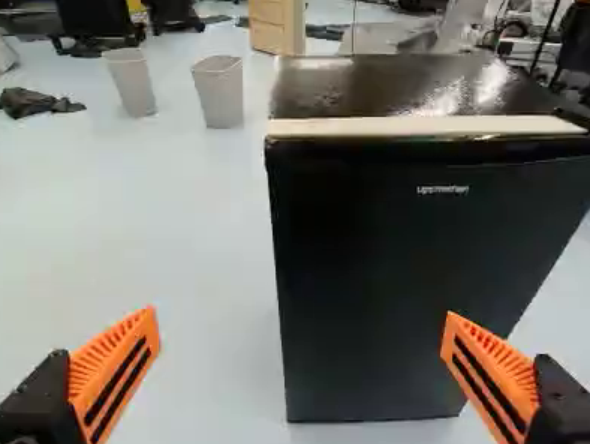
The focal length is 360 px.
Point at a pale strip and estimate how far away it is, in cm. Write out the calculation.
Position in the image: (424, 125)
Edge pixels: (267, 129), (577, 126)
Span in pixels = √((577 - 267)² + (129 - 126)²) = 310 px
Real span ≈ 42.4 cm
Depth = focal length × real span / span in pixels = 360 × 42.4 / 310 = 49.2 cm
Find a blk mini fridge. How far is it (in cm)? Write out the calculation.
Position in the image: (439, 272)
Edge pixels: (272, 241), (573, 232)
Span in pixels = √((573 - 272)² + (241 - 232)²) = 301 px
Real span ≈ 46.5 cm
Depth = focal length × real span / span in pixels = 360 × 46.5 / 301 = 55.6 cm
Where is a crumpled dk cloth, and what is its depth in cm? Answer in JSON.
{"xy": [35, 102], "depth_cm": 251.9}
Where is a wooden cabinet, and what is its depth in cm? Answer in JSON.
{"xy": [271, 18], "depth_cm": 340.2}
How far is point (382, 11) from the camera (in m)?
5.33
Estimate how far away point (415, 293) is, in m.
0.63
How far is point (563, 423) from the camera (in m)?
0.10
